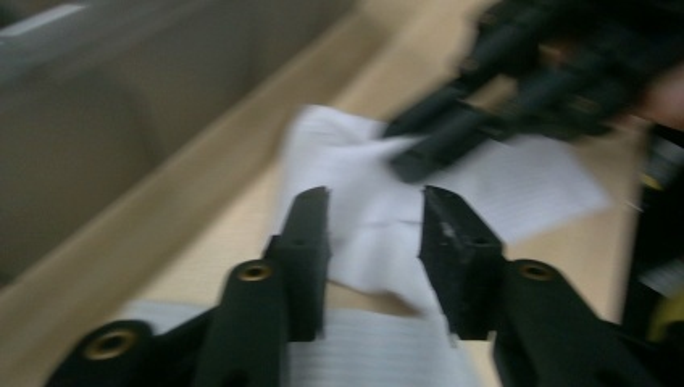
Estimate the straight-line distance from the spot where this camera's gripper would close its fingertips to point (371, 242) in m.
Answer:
0.036

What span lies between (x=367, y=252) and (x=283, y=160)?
0.056 m

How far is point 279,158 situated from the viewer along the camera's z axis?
0.523 ft

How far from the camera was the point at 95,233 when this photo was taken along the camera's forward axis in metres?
0.125

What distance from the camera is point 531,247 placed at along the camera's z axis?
17.0 cm

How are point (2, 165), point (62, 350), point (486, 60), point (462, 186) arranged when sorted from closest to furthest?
point (2, 165) < point (62, 350) < point (486, 60) < point (462, 186)

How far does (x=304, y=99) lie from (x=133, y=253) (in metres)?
0.104

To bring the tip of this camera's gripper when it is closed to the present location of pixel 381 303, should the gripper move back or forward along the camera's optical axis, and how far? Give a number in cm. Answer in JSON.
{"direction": "forward", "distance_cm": 2.7}

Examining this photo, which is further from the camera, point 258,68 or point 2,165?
point 258,68

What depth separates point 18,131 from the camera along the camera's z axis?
0.077 metres

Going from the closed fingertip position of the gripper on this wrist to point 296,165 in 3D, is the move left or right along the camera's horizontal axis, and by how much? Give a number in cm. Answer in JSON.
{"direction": "left", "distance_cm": 3.1}

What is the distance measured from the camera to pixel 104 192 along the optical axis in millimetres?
119

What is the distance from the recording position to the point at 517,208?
178mm

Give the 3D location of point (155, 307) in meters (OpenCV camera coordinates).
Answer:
(-0.065, 0.039, 0.120)

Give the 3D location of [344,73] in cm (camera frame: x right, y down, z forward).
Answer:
(0.1, -6.7, 19.5)

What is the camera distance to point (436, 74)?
0.214 metres

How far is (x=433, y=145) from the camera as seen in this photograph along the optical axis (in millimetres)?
132

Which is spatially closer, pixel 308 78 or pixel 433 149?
pixel 433 149

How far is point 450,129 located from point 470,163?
0.192 ft

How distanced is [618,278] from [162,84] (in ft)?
0.719

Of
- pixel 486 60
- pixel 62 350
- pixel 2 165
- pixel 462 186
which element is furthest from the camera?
pixel 462 186

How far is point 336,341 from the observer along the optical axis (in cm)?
12.9

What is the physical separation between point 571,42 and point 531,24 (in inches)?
0.89

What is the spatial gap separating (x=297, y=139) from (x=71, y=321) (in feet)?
0.353

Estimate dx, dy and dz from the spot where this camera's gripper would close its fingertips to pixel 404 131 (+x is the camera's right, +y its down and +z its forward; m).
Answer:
(0.016, -0.033, 0.029)

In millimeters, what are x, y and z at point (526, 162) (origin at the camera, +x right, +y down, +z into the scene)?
(103, -18, 195)

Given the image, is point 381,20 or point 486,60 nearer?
point 486,60
